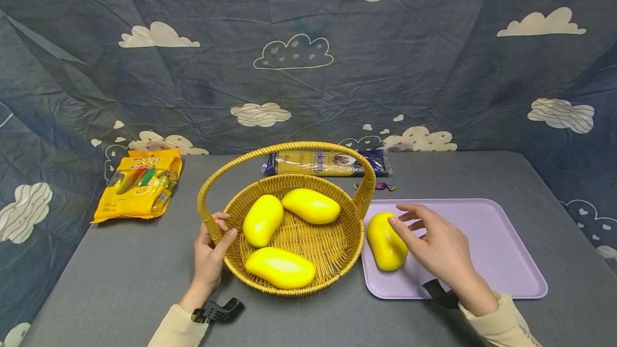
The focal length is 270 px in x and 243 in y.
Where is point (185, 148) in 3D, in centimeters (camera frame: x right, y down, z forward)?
(-30.8, -6.9, 66.4)

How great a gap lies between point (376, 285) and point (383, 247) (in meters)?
0.073

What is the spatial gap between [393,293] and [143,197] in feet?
1.691

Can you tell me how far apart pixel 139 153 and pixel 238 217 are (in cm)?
32.6

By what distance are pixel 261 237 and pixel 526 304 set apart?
45.7 cm

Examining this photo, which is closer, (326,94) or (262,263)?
(262,263)

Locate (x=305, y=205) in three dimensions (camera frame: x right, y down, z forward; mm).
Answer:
(-7, 69, 515)

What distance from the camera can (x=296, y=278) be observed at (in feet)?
1.405

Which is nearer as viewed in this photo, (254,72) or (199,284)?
(199,284)

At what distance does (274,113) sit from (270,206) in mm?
223

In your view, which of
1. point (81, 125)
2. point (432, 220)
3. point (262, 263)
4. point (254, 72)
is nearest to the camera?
point (432, 220)

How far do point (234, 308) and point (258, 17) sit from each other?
0.497 metres

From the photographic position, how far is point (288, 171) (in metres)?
0.624

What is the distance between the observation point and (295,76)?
49.6cm

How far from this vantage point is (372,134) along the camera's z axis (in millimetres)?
637

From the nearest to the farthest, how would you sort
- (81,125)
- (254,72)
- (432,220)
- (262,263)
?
(432,220)
(262,263)
(254,72)
(81,125)

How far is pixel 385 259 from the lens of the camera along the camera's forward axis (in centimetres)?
46.0

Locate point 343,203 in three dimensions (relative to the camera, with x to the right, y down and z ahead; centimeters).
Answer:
(6.7, 6.3, 51.3)

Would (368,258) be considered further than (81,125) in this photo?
No

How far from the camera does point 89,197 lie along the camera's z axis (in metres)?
0.546

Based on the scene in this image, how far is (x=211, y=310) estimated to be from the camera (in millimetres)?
403

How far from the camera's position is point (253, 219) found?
49.3 centimetres

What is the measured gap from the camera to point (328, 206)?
0.516 m
